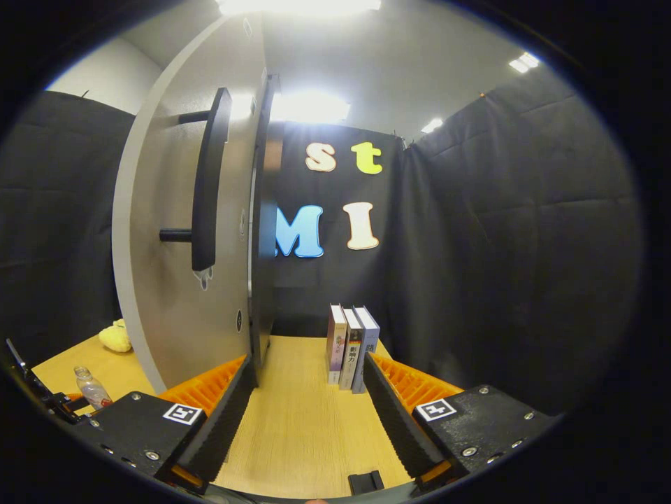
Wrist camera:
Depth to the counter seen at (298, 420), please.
Approximately 14.5 cm.
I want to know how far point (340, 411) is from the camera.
It's roughly 16.4 cm from the lens.
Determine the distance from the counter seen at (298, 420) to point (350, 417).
About 4.9 cm, straight-line.
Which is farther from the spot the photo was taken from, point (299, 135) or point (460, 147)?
Probably point (299, 135).
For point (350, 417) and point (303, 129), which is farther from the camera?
Point (303, 129) is further away.
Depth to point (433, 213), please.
Approximately 37.3 cm.
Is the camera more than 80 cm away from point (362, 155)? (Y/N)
N
